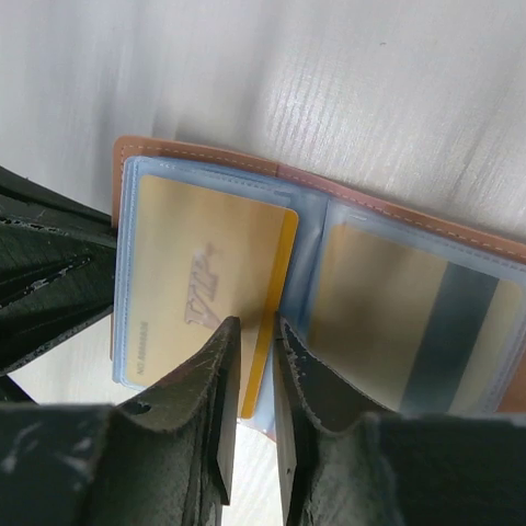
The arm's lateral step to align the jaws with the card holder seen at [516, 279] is 7.1 centimetres to the right.
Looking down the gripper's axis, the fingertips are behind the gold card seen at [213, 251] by 1.8 centimetres.
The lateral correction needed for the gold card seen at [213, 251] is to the left.
